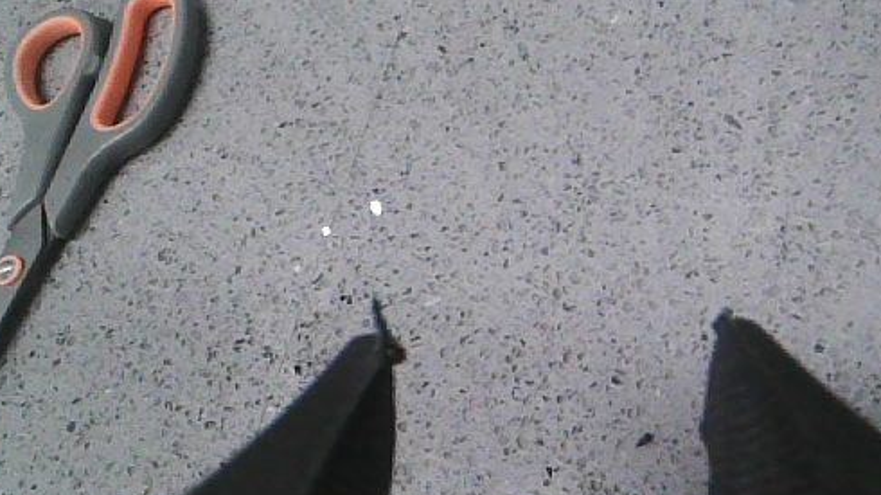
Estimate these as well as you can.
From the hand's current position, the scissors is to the left.
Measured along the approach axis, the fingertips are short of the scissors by 200 mm.
